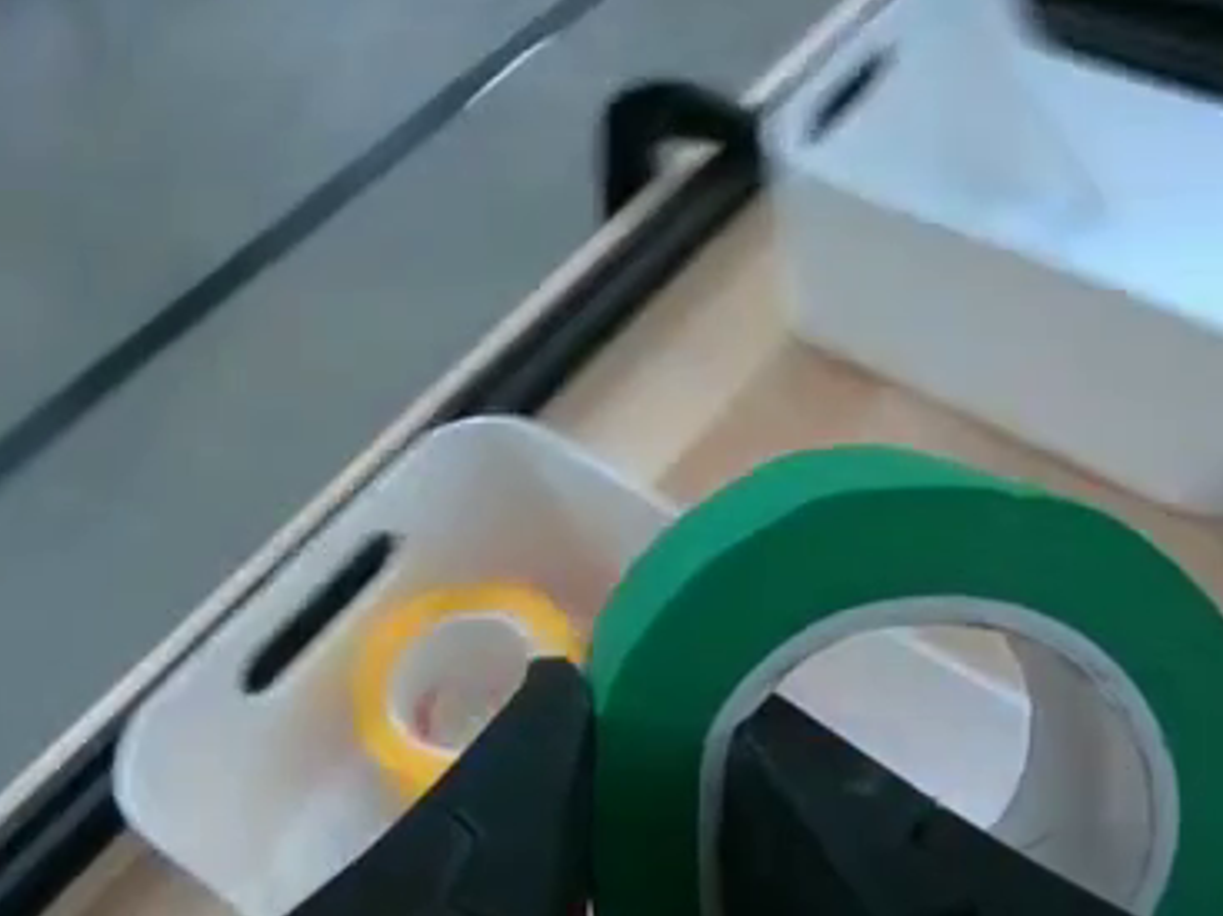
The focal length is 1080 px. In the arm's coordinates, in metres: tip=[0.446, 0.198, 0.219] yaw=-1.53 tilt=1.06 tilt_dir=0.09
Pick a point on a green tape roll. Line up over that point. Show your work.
Green tape roll: at (861, 537)
Where the gripper would land: (649, 714)
Error right in the image ≈ 0.018 m
Error up in the image ≈ 0.000 m
Image right, in the arm's axes = (cos(yaw), sin(yaw)) = (cos(-1.53), sin(-1.53)) = (0.041, -0.999)
Image up, in the arm's axes = (-sin(yaw), cos(yaw)) = (0.999, 0.041)
Move = error right × image right + error up × image up = 0.018 × (0.041, -0.999) + 0.000 × (0.999, 0.041) = (0.001, -0.018) m
Goal = tip + move = (0.446, 0.198) + (0.001, -0.018) = (0.447, 0.180) m
Distance to move = √(0.001² + (-0.018)²) = 0.018 m
Lined up before the move (within 0.02 m)? 0.018 < 0.02, so yes
